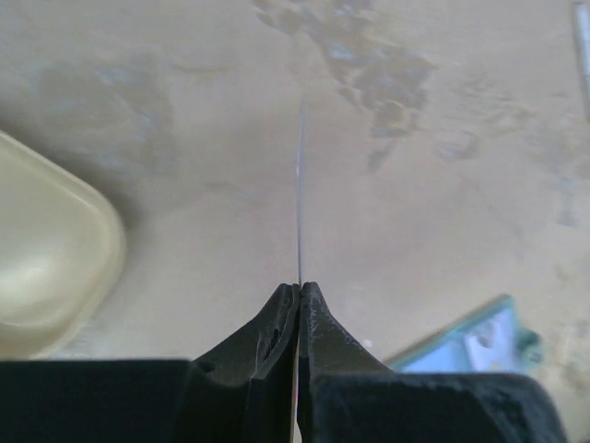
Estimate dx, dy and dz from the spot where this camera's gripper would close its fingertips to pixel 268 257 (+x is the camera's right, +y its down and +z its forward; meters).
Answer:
(-0.021, -0.001, 0.143)

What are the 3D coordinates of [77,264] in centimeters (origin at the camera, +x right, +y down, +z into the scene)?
(-13.2, 2.6, 24.9)

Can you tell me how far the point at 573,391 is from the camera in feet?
1.351

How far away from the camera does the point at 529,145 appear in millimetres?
386

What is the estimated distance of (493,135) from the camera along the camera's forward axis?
0.369 m

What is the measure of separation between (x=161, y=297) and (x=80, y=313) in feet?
0.154

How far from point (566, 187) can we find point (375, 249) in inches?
9.77

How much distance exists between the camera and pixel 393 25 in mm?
329

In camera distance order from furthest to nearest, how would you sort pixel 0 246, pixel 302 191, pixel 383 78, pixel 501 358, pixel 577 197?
pixel 577 197
pixel 501 358
pixel 383 78
pixel 302 191
pixel 0 246

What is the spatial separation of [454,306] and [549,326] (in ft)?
0.445

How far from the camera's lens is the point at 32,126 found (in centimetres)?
24.2

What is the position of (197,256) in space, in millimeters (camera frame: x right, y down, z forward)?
(-66, 24, 274)

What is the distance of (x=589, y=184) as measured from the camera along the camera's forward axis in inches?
16.52

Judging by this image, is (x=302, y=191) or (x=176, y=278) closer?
(x=176, y=278)

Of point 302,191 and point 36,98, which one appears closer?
point 36,98

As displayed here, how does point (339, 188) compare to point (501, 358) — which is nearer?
point (339, 188)

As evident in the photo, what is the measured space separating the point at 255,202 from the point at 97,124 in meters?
0.111

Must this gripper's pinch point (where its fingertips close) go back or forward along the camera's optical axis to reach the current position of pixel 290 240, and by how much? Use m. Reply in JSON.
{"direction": "forward", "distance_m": 0.149}

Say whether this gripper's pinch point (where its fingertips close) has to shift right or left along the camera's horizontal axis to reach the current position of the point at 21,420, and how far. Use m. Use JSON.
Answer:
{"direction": "left", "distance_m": 0.023}

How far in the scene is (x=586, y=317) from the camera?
41.9cm

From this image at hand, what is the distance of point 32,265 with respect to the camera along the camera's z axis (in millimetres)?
241

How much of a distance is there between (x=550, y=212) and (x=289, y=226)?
29.1cm

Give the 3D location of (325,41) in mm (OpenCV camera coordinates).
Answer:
(24, -139, 308)

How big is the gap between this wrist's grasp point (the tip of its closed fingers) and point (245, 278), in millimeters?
143

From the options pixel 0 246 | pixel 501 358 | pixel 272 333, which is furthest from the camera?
pixel 501 358

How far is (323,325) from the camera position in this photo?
0.099m

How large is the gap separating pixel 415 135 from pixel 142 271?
241mm
